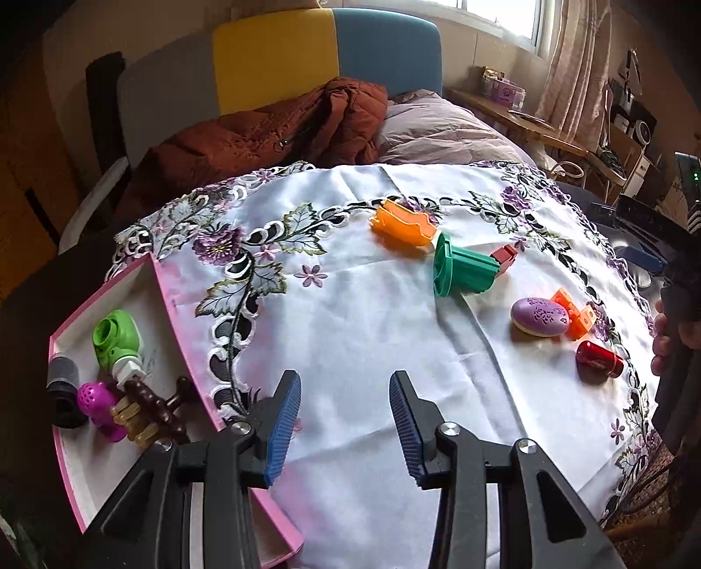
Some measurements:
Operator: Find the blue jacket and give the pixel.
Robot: No blue jacket in view
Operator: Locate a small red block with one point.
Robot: column 503, row 255
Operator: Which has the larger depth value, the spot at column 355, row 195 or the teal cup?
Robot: The spot at column 355, row 195
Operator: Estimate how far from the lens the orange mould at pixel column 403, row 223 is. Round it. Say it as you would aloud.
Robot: Twenty-six centimetres
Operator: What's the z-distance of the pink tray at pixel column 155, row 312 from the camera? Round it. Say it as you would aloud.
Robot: Twenty-two centimetres
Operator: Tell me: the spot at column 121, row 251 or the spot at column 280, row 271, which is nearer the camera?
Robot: The spot at column 280, row 271
